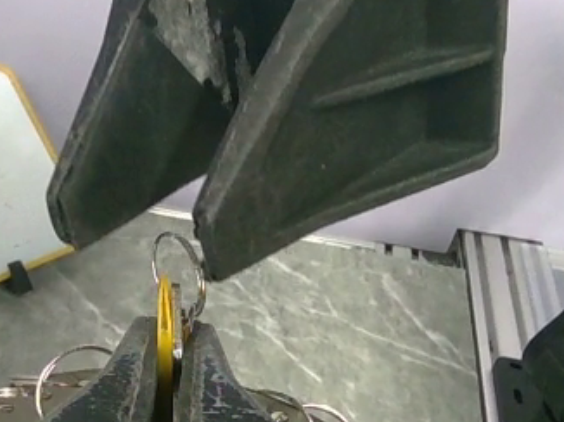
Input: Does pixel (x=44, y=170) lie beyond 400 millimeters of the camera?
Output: Yes
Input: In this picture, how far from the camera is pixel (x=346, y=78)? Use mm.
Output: 133
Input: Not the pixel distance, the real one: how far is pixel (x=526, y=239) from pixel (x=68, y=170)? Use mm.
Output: 730
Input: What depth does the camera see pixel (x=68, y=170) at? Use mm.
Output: 134
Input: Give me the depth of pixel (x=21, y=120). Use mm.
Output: 667
